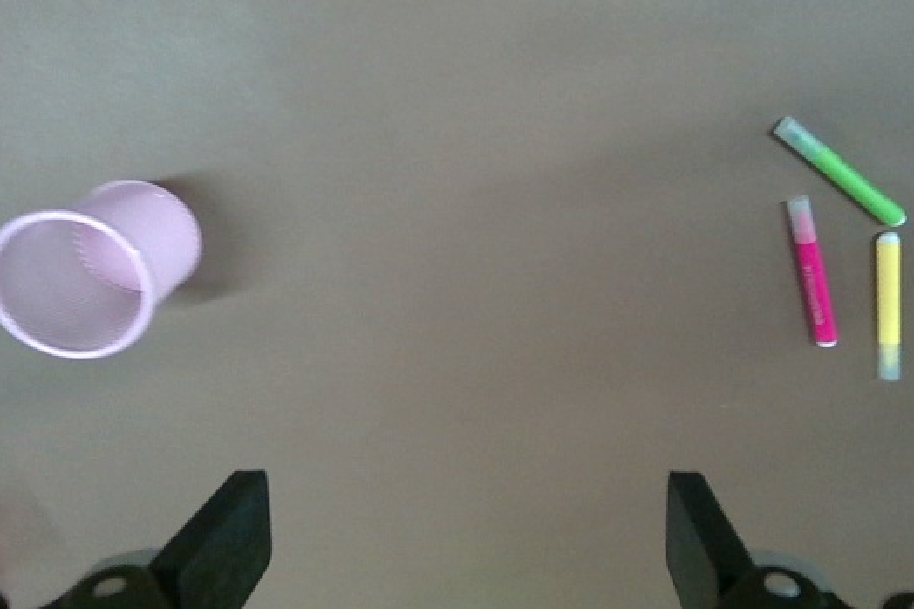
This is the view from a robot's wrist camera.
1. Would a gripper nudging the pink cup straight to the image's closest side edge push it right or left? Answer in JSON.
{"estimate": "left"}
2. In a per-half count of items, which half's total, right or left, does the pink cup not add to? Answer in JSON.
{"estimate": "right"}
